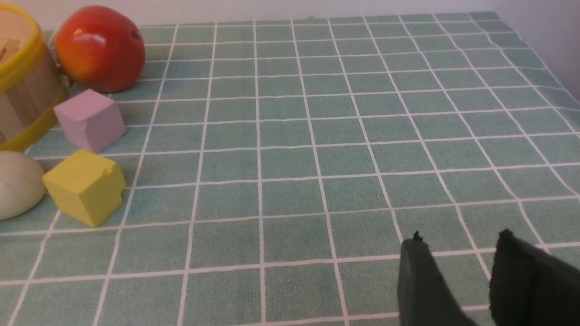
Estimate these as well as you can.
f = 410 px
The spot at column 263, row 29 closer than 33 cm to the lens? No
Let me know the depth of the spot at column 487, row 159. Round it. ~34 cm
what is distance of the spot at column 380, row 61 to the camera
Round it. ~47 cm
